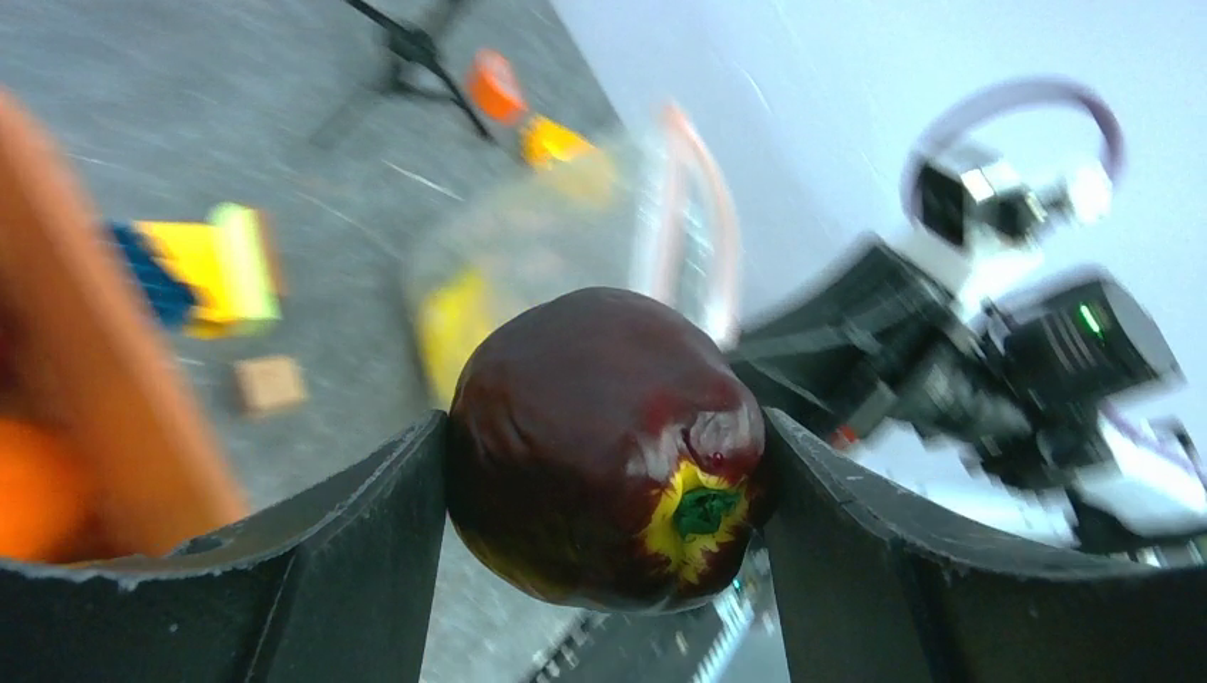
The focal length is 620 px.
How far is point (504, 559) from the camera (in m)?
0.11
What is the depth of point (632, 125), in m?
0.87
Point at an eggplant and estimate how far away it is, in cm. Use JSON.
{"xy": [609, 501], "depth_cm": 10.2}
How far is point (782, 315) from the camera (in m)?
0.31
